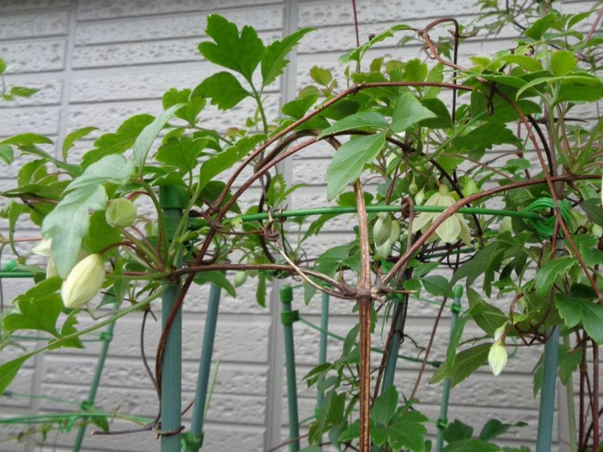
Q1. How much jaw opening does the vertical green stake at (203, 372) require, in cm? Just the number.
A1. 1.0

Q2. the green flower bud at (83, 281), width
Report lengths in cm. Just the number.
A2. 1.9

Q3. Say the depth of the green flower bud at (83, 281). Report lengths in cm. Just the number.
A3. 38.3

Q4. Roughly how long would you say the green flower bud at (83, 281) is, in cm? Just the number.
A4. 3.4

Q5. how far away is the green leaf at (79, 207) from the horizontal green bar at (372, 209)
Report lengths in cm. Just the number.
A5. 17.0

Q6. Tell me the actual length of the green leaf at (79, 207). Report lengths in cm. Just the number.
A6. 5.8

